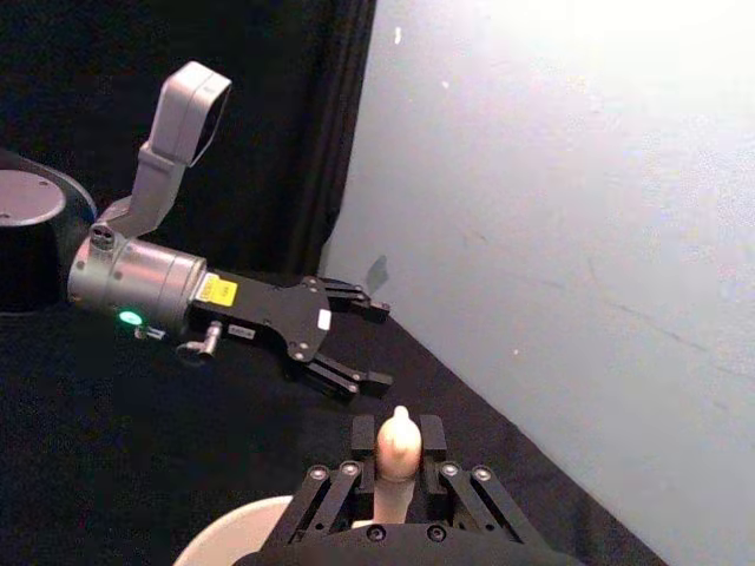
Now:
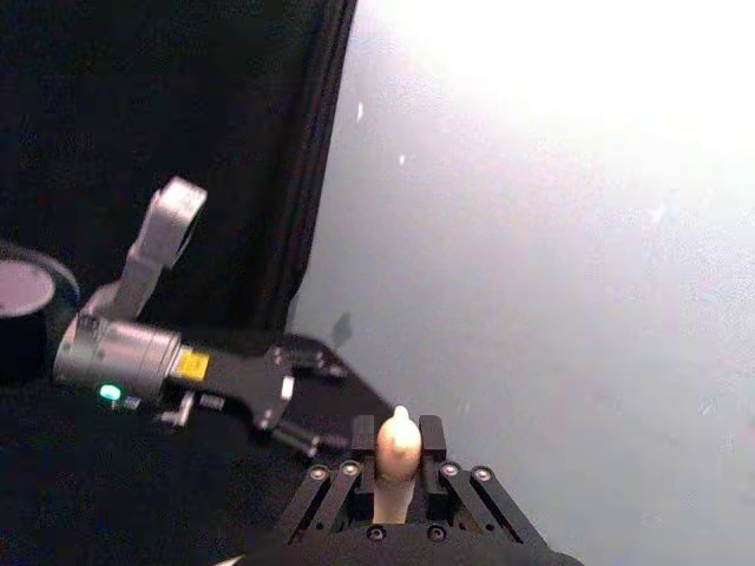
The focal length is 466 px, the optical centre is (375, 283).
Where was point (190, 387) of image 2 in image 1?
[217, 315]
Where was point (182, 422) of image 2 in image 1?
[209, 350]
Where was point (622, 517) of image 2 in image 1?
[699, 471]
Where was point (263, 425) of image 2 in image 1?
[298, 357]
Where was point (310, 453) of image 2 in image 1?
[351, 389]
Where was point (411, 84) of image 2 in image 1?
out of view
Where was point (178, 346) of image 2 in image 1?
[203, 270]
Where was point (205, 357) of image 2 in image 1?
[234, 284]
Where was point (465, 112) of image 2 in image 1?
[521, 21]
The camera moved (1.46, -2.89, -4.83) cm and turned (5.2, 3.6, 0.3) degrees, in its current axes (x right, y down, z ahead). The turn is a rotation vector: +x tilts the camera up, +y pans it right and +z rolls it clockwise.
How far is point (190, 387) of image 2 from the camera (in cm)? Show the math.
Match in image 1: (217, 315)
Lens distortion: small
With the camera's turn undone = (217, 315) rotated by (-5.2, -3.6, -0.3) degrees = (182, 360)
Disparity in y = 360 - 387 = -27 px
Pixels from centre = 360 - 283 = 77 px
Depth = (focal length · move down - pixels from centre · move ahead) / disparity = (466 · (-2.89) - 77 · (-4.83)) / (-27) = (-1346.74 - (-371.91)) / (-27) = -974.83 / (-27) = 36.1 cm
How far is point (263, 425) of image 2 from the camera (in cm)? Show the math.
Match in image 1: (298, 357)
Lens distortion: small
With the camera's turn undone = (298, 357) rotated by (-5.2, -3.6, -0.3) degrees = (266, 403)
Disparity in y = 403 - 425 = -22 px
Pixels from centre = 403 - 283 = 120 px
Depth = (focal length · move down - pixels from centre · move ahead) / disparity = (466 · (-2.89) - 120 · (-4.83)) / (-22) = (-1346.74 - (-579.6)) / (-22) = -767.14 / (-22) = 34.9 cm
